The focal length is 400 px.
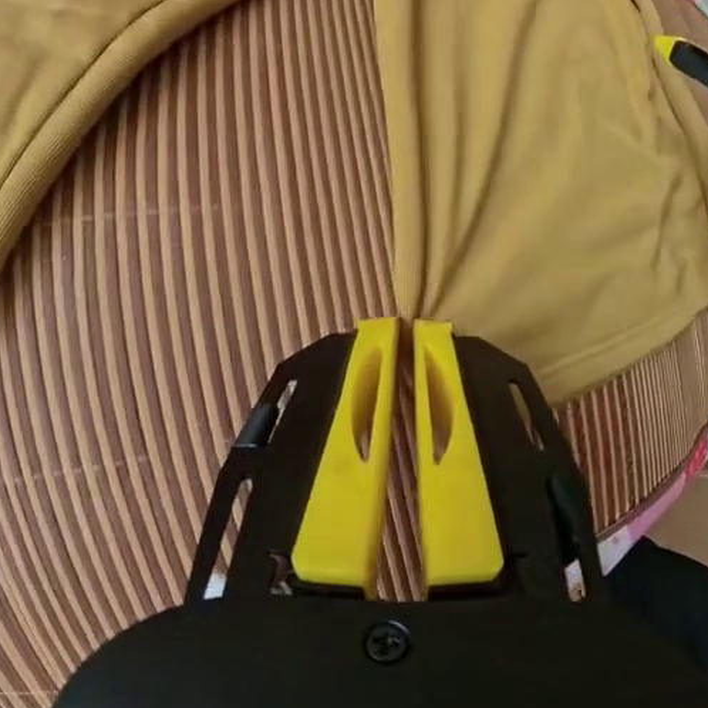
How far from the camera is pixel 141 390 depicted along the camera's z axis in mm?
119

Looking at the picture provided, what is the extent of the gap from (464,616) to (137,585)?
0.394 ft

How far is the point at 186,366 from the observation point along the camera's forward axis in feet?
0.41

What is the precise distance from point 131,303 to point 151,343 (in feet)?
0.05

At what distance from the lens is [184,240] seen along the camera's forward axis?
0.12m

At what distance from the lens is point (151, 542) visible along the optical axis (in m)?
0.12

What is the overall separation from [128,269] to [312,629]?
115 millimetres

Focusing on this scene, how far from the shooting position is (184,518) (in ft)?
0.40

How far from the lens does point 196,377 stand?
12.6 cm

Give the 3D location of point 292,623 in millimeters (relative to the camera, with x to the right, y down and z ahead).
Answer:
(-10, 39, 51)

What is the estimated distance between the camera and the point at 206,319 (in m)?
0.13

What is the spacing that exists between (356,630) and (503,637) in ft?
0.07

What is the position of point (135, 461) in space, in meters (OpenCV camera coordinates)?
(-0.071, 0.035, 0.118)

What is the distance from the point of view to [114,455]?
0.379 ft

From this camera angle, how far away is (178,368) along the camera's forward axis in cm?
12.4

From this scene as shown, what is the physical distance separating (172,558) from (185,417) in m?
0.05

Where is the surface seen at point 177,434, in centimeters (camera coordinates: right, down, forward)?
(-5.8, 2.6, 12.3)
